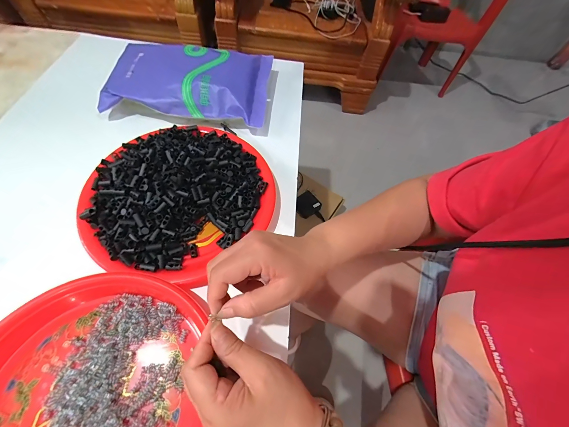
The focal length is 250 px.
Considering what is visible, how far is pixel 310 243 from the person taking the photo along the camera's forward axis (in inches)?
9.67

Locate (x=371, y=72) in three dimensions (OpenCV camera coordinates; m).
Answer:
(0.394, -0.641, 1.124)

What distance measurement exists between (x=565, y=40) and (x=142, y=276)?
2.526 meters

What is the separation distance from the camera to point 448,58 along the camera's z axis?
5.670 ft

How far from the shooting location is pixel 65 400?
0.241 meters

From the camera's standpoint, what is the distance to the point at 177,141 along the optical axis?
0.372 metres

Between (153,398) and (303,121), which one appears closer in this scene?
(153,398)

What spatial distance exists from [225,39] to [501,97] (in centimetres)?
169.0

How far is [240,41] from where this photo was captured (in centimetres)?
103.5

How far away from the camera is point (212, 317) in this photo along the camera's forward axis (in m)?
0.212

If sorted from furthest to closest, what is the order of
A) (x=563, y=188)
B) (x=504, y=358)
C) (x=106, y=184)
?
1. (x=106, y=184)
2. (x=504, y=358)
3. (x=563, y=188)

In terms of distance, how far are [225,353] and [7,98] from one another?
645 mm

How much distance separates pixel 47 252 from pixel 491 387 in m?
0.656

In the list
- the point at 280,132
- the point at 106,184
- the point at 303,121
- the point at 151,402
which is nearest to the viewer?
the point at 151,402

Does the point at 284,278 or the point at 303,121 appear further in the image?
the point at 303,121

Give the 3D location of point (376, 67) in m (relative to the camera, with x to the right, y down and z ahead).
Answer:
(0.414, -0.657, 1.117)

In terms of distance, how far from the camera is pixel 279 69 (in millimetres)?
560

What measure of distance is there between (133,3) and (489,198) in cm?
182.3

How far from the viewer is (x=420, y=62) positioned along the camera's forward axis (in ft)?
5.718

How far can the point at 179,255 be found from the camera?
32.0 cm

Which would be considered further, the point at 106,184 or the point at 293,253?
the point at 106,184

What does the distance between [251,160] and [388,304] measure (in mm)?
307

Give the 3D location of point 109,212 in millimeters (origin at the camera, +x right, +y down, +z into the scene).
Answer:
(-228, -1, 322)
